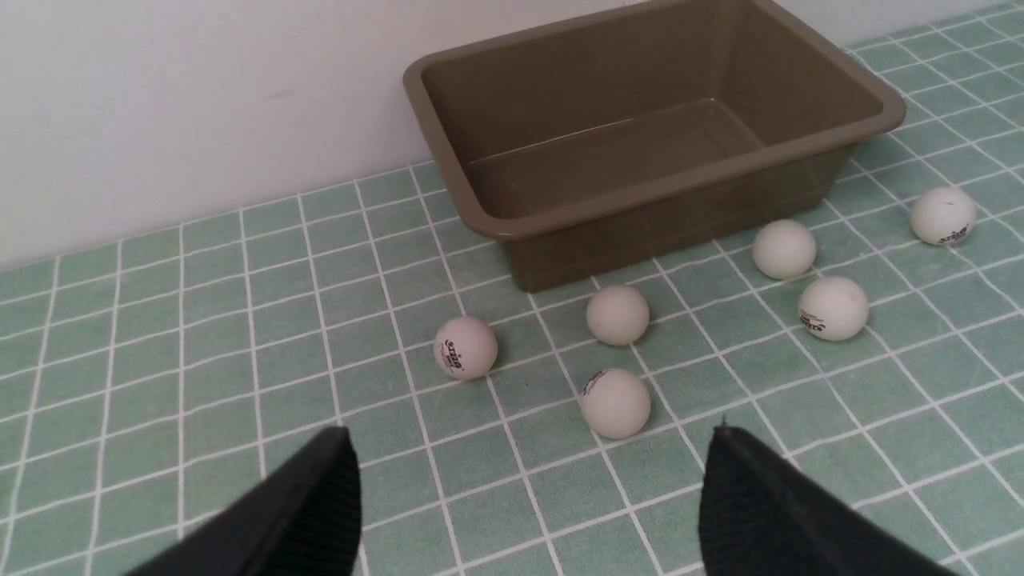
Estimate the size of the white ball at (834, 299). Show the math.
Real span ≈ 3.9 cm
Endpoints: (834, 276), (834, 340)
Apparent span = 340 - 276 = 64 px
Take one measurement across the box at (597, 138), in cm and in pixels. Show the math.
Real span ≈ 30.5 cm
Endpoints: (446, 184), (856, 62)
Apparent span = √((856 - 446)² + (184 - 62)²) = 428 px
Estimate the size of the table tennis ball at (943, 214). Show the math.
Real span ≈ 3.9 cm
Endpoints: (943, 187), (943, 244)
Apparent span = 244 - 187 = 57 px
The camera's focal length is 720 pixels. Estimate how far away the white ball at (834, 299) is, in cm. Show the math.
Depth = focal length × real span / apparent span = 720 × 3.9 / 64 = 43.9 cm
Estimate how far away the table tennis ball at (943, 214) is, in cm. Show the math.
Depth = focal length × real span / apparent span = 720 × 3.9 / 57 = 49.3 cm
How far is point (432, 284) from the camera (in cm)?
52.5
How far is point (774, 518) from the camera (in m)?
0.09
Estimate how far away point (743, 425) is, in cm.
42.3
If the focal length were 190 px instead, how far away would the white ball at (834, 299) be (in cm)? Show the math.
Depth = focal length × real span / apparent span = 190 × 3.9 / 64 = 11.6 cm
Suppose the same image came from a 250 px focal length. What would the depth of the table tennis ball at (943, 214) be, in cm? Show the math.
Depth = focal length × real span / apparent span = 250 × 3.9 / 57 = 17.1 cm
